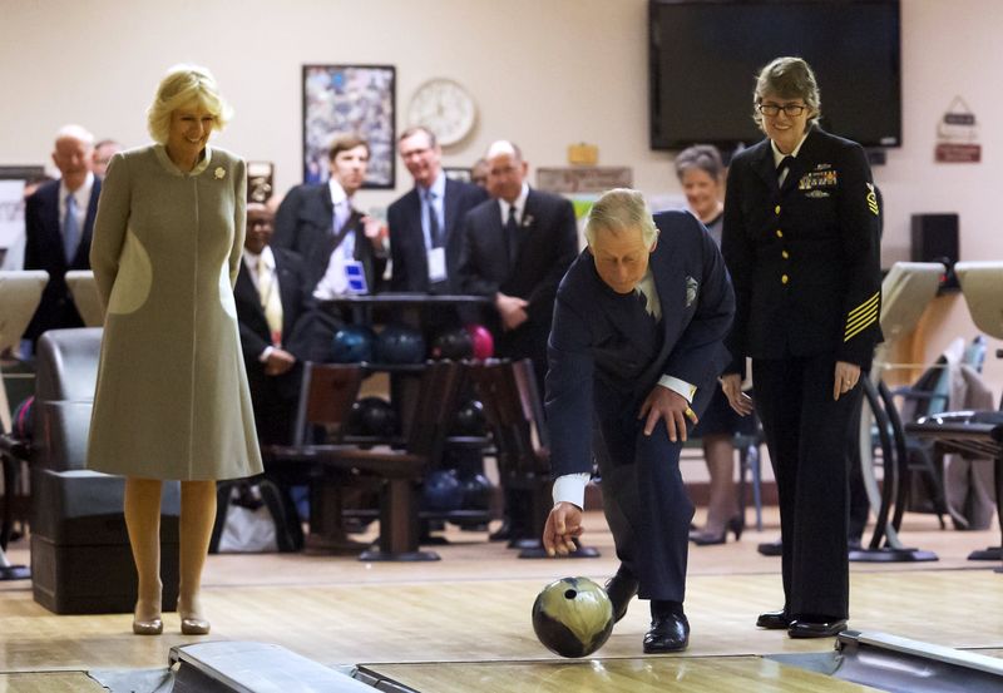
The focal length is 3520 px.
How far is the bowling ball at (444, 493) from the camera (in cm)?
1525.8
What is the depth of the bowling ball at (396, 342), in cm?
1485.2
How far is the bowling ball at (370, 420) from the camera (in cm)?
1521.9
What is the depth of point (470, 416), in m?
15.375
